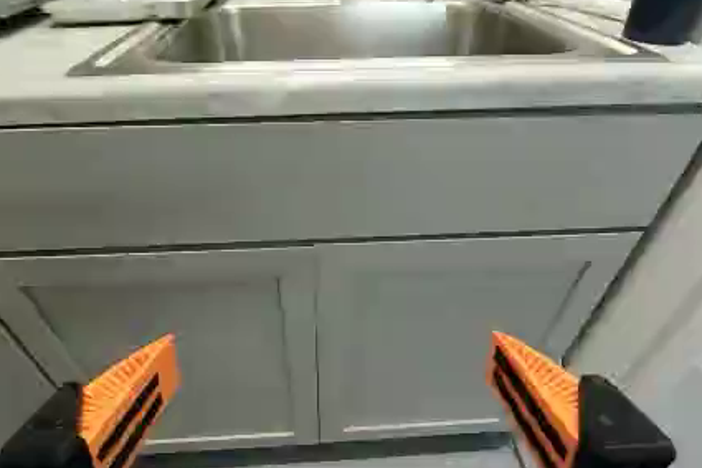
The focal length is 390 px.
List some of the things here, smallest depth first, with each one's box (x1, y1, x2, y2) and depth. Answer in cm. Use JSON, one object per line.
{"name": "gray cabinet", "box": [317, 233, 639, 442], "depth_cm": 63.1}
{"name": "stainless steel sink", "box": [71, 0, 639, 74], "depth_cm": 76.0}

